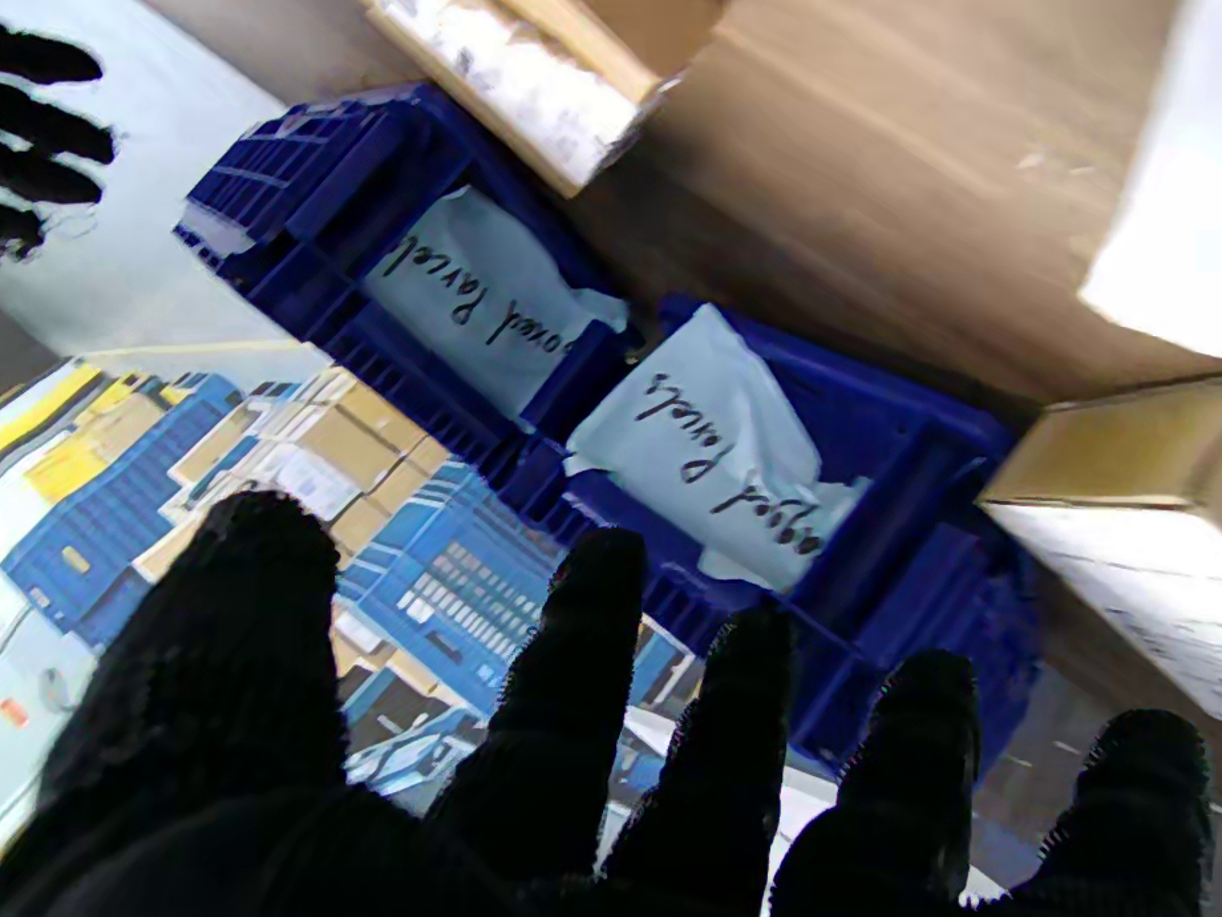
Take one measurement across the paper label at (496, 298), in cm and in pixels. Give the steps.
Physical size ≈ 8.2 cm
Edge pixels: (444, 359), (542, 247)
Apparent size = √((542 − 444)² + (359 − 247)²) = 149 px
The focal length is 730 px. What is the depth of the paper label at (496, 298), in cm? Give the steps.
Depth = focal length × physical size ÷ apparent size = 730 × 8.2 ÷ 149 = 40.2 cm
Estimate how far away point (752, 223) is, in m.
0.284
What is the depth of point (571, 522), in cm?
31.7
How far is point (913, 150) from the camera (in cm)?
19.5
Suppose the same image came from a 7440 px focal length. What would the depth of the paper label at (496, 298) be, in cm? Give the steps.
Depth = focal length × physical size ÷ apparent size = 7440 × 8.2 ÷ 149 = 409.4 cm
